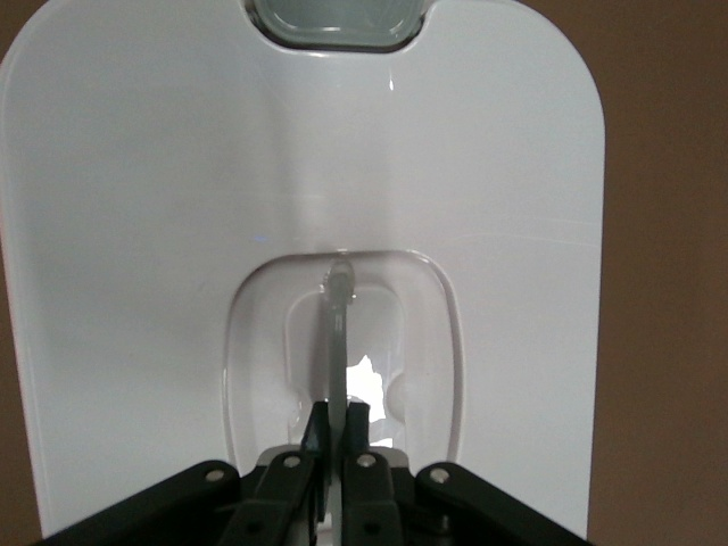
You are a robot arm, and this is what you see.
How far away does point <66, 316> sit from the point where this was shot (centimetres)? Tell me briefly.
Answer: Approximately 15.8 cm.
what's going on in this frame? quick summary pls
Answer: A black two-fingered gripper is reaching in from the bottom edge, with its fingertips at a thin, pale upright piece. Behind it is a glossy white panel with rounded corners and a recess in the middle, against a brown background.
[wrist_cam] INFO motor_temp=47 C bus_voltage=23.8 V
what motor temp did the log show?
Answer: 47 C
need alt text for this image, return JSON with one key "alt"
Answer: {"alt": "Black robot gripper at a thin upright piece over the recess of a glossy white rounded panel on a brown surface"}
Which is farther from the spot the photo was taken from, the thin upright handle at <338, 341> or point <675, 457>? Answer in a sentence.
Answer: My answer is point <675, 457>.
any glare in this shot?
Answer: Yes, there's a bright white reflection in the recess, just right of the thin upright piece.
